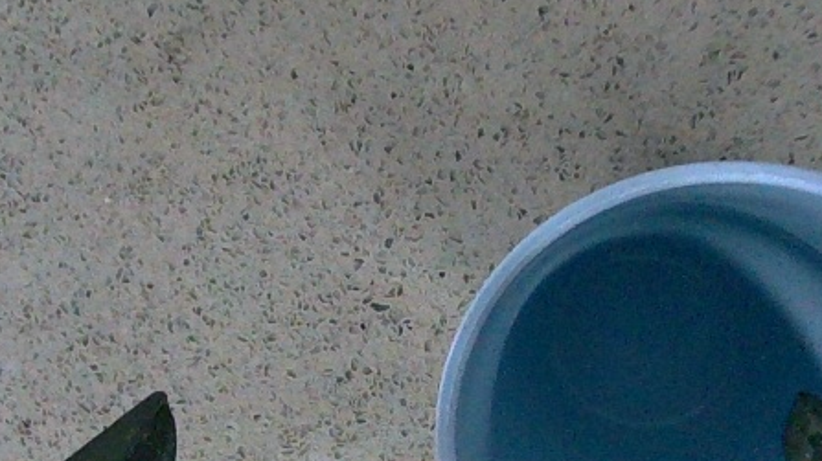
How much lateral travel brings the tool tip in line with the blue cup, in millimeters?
Just about 54 millimeters to the right.
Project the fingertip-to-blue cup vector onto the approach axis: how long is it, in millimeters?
Roughly 81 millimeters ahead of the tips.
